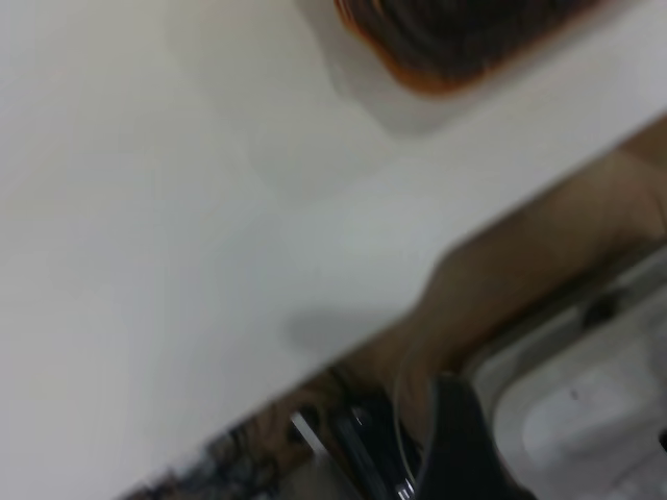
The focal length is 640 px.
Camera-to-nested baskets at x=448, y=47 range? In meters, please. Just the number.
0.388
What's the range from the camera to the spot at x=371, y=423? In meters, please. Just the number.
1.175
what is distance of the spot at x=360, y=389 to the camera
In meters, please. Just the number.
1.182
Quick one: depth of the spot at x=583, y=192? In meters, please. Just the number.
1.169
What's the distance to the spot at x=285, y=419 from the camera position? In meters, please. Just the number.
1.232
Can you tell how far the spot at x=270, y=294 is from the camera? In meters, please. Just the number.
0.482
